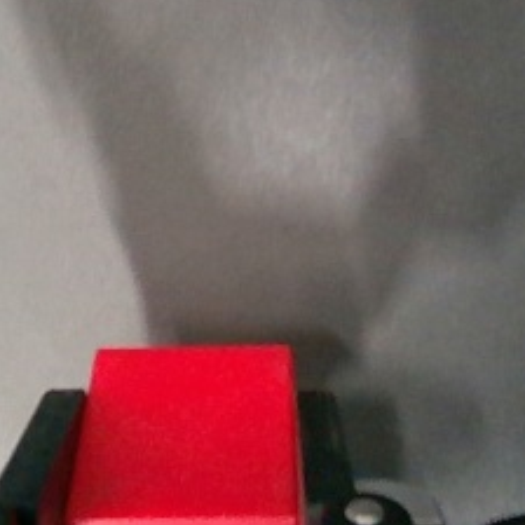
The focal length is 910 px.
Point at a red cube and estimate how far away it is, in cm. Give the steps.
Location: (186, 486)
Opposite edges: (69, 494), (305, 494)
Apparent size = 305 - 69 = 236 px
True size ≈ 3.4 cm
Depth = focal length × true size / apparent size = 910 × 3.4 / 236 = 13.1 cm
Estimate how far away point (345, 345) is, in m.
0.172
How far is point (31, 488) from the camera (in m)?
0.127
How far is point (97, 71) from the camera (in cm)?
15.2
